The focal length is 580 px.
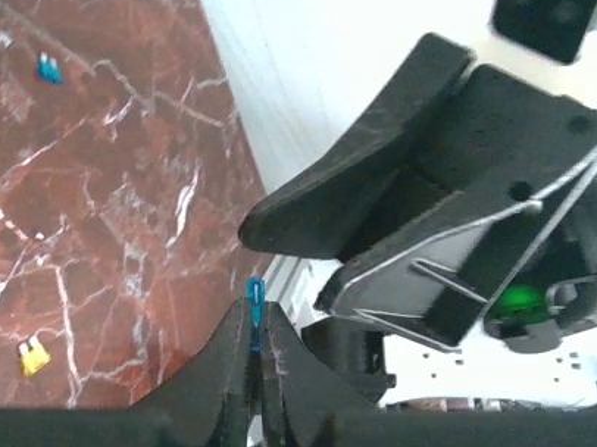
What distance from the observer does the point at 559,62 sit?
0.237 metres

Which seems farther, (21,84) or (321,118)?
(321,118)

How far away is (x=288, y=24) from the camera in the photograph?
2.306 feet

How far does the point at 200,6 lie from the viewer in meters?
0.667

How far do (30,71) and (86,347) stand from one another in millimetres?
191

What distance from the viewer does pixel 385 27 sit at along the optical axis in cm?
69.1

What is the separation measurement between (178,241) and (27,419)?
1.622 ft

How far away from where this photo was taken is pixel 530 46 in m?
0.241

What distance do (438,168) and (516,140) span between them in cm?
3.2

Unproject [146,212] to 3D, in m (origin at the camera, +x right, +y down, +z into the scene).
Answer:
(-0.128, -0.009, 0.478)

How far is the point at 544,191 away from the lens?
196mm

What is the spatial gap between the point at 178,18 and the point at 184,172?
6.97 inches

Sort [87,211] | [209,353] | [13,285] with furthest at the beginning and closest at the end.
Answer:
[87,211] > [13,285] > [209,353]

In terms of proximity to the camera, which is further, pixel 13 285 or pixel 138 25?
pixel 138 25

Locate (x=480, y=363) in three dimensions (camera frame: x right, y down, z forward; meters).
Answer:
(0.156, 0.121, 0.504)

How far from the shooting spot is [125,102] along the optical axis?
481 mm

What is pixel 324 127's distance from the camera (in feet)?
2.483

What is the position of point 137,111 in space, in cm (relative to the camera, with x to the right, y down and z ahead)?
(-14.1, -9.8, 49.6)

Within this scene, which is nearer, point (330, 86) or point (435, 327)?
point (435, 327)

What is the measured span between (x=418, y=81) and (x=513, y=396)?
0.367 m

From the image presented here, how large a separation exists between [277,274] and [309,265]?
0.132 meters

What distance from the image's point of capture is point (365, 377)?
0.488 m

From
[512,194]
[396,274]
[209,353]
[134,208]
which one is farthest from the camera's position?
[134,208]
